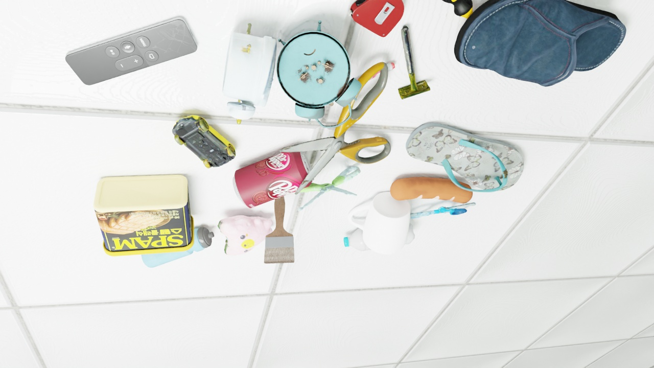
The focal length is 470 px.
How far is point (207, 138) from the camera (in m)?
0.64
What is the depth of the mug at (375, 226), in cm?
85.2
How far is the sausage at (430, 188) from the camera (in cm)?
83.4
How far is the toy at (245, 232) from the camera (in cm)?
82.1
